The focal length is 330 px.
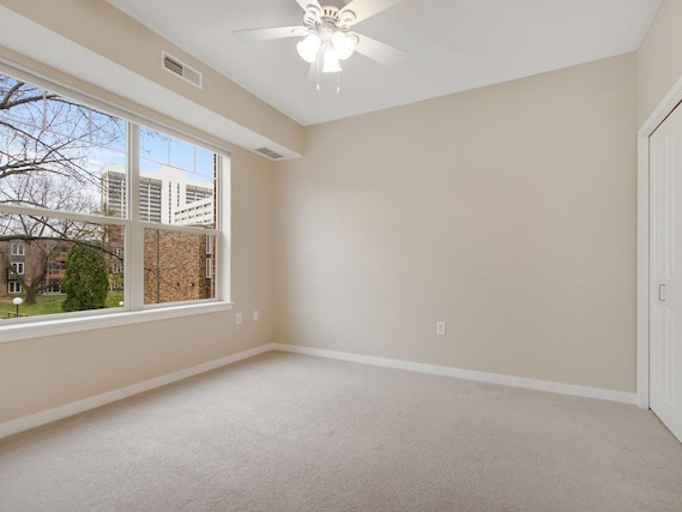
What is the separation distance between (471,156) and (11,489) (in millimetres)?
3934

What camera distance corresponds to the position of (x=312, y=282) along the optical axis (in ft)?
13.7

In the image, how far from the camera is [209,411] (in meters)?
2.54

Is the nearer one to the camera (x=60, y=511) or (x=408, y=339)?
(x=60, y=511)

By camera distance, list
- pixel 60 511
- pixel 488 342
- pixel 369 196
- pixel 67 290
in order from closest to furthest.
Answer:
pixel 60 511 → pixel 67 290 → pixel 488 342 → pixel 369 196

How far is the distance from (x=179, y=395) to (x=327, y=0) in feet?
10.4

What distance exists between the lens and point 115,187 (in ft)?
9.50

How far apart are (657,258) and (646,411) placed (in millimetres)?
1165

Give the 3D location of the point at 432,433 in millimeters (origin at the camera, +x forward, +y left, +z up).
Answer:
(2190, -615, -1188)

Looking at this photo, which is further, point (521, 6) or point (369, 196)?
point (369, 196)

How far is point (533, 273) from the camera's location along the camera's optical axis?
2.94m

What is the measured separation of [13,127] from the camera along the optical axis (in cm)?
237

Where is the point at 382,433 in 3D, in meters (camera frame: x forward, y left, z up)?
(2.21, -0.29, -1.19)

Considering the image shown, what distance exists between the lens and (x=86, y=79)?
8.45 ft

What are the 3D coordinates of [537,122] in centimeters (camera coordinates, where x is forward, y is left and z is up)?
(295, -180, 122)

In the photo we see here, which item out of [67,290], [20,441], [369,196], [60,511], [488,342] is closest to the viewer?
[60,511]

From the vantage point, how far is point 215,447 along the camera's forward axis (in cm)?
205

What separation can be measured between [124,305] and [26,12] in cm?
208

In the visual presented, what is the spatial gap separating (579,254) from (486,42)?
191 centimetres

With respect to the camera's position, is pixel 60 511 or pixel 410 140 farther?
pixel 410 140

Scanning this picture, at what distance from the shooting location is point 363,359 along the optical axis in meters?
3.80

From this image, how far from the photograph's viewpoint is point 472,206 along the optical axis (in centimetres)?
323

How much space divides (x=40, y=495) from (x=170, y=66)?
284cm
